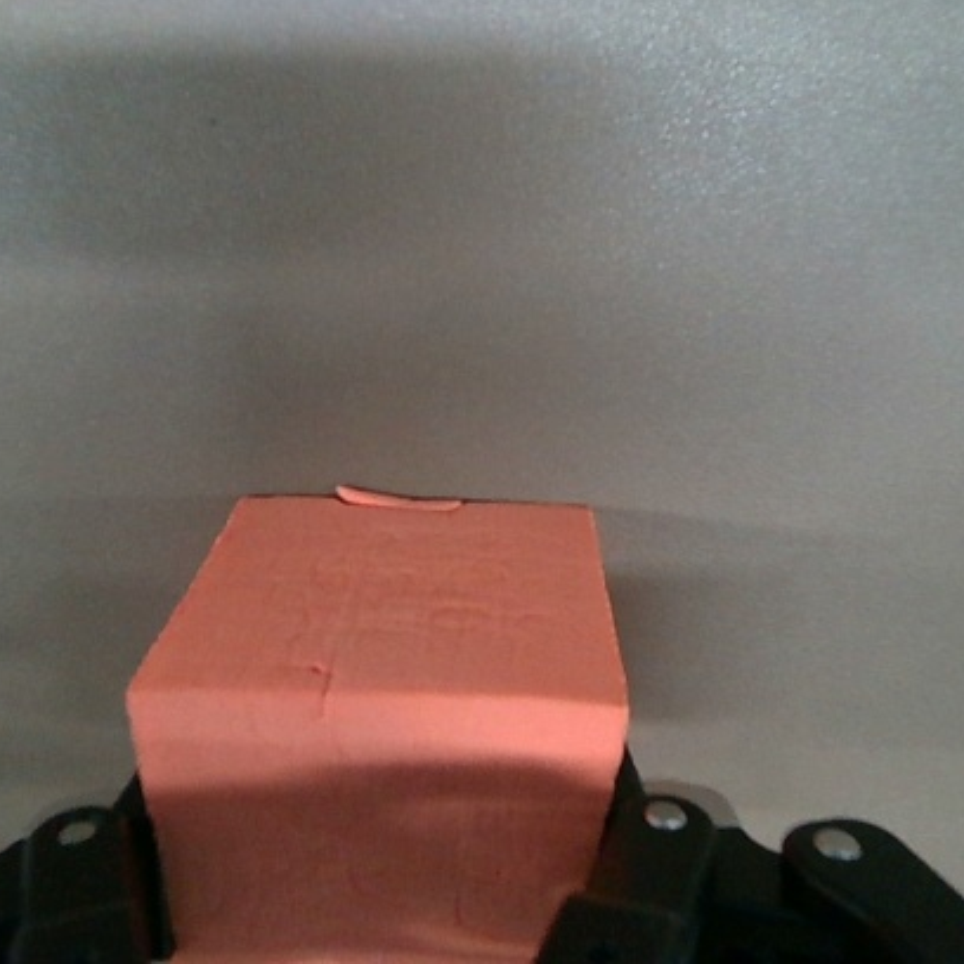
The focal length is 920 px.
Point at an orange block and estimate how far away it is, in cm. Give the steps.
Pixel: (376, 702)
Edges: (133, 731), (624, 731)
Size in the image = 624 - 133 = 491 px
True size ≈ 6.1 cm
Depth = focal length · true size / size in the image = 920 · 6.1 / 491 = 11.4 cm
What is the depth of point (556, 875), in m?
0.121
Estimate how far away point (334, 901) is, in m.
0.122
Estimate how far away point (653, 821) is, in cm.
11.3
